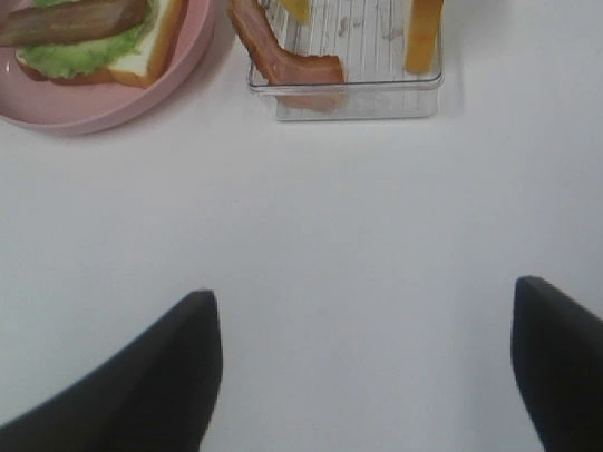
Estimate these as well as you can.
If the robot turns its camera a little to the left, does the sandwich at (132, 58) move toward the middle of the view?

Yes

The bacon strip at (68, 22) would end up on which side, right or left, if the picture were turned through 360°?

Left

